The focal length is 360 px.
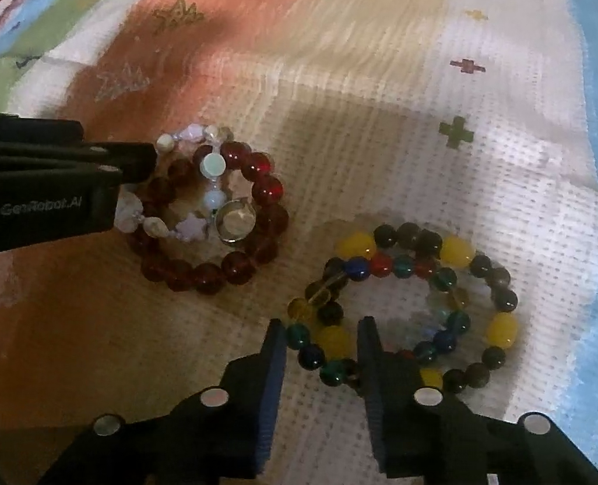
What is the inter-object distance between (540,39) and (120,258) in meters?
0.29

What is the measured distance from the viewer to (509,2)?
192 millimetres

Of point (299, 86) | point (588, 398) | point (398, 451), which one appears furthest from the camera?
point (299, 86)

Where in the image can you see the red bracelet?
[235, 225]

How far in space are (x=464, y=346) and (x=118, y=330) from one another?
148mm

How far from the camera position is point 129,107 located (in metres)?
0.18

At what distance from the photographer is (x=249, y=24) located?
0.20 meters

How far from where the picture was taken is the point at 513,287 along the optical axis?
0.13 meters

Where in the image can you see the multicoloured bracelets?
[451,251]

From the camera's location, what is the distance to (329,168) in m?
0.16

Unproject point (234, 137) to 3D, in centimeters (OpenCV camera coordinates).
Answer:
(-3.2, -5.1, 16.9)

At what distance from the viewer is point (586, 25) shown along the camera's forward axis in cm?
18.5

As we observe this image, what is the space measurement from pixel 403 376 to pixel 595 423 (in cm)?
12.2

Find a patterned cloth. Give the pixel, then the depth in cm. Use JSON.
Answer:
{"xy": [533, 143], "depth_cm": 14.7}

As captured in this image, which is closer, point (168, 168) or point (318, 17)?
point (168, 168)

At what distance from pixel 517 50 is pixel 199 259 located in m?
0.23

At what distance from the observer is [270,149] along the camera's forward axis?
0.17 m

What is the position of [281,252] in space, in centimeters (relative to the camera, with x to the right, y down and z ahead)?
(-0.8, 0.4, 15.1)

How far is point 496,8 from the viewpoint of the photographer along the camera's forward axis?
0.19 metres

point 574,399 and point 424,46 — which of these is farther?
point 424,46
